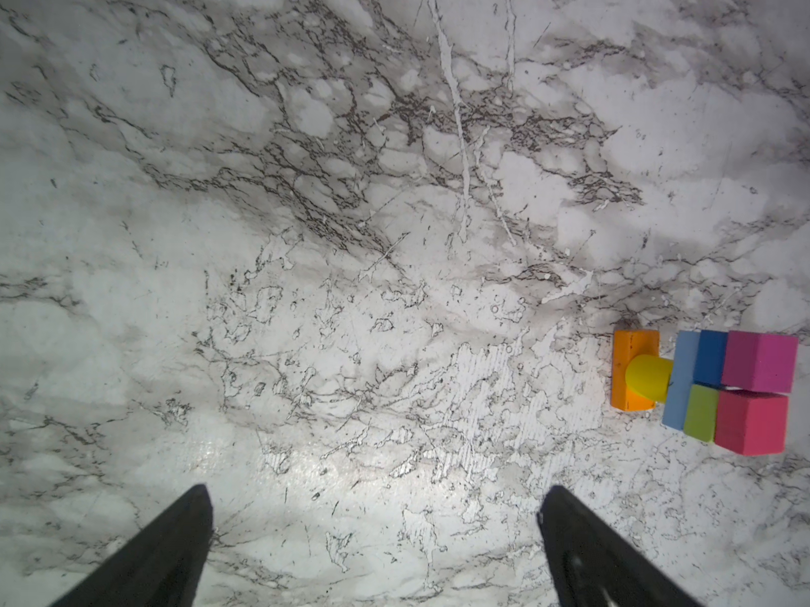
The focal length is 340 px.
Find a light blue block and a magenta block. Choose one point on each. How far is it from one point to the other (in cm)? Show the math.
Light blue block: at (687, 342), depth ≈ 22.0 cm
Magenta block: at (761, 355), depth ≈ 18.3 cm
Difference in the image plane ≈ 0.7 cm
Depth difference = 22.0 - 18.3 = 3.7 cm
Total distance = √(difference in the image plane² + depth difference²) = √(0.7² + 3.7²) = 3.8 cm
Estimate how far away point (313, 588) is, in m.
0.24
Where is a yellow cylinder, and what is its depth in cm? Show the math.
Position in the image: (650, 370)
Edge pixels: (643, 396), (652, 355)
Size in pixels = √((652 - 643)² + (396 - 355)²) = 42 px
Actual size ≈ 2.9 cm
Distance from the camera = focal length · actual size / size in pixels = 340 · 2.9 / 42 = 23.5 cm
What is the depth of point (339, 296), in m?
0.23
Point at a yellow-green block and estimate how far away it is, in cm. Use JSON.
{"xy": [703, 397], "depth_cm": 20.6}
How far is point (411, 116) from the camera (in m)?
0.23
